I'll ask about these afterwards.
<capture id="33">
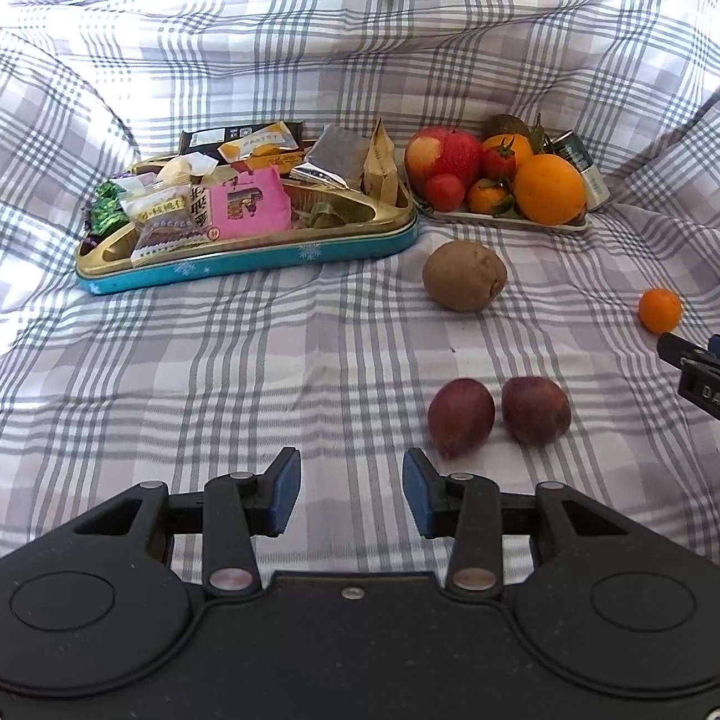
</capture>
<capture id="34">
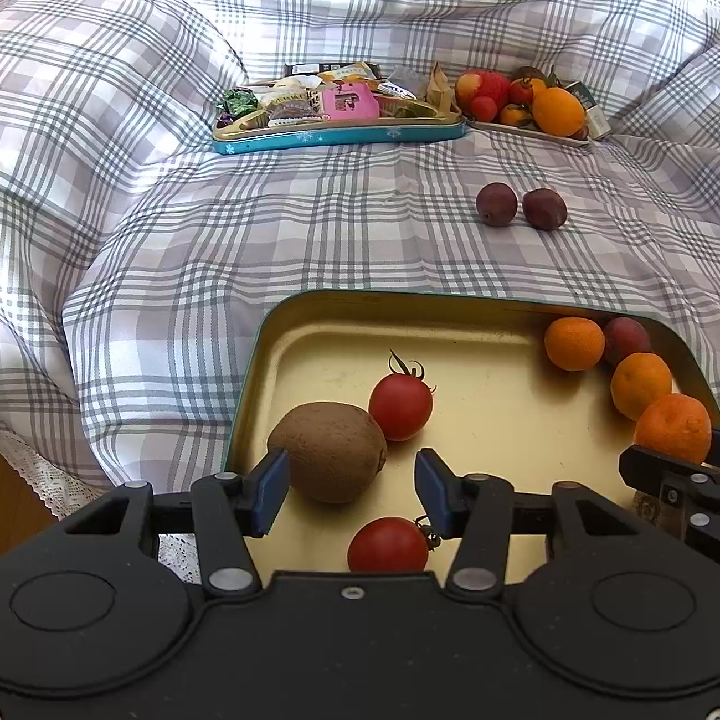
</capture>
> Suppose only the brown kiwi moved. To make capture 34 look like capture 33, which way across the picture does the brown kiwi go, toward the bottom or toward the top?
toward the top
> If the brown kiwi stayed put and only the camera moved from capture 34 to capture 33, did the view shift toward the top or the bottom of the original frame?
the bottom
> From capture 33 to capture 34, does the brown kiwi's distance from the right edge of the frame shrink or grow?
grow
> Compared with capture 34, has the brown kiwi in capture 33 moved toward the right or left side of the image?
right
